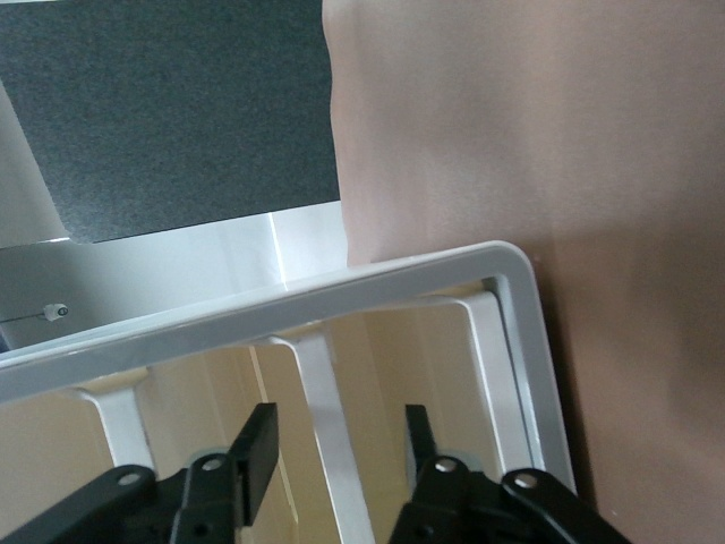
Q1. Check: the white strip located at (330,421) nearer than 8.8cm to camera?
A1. no

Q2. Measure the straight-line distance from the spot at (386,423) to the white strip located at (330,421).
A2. 4.0cm

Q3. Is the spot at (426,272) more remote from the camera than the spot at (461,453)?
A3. no

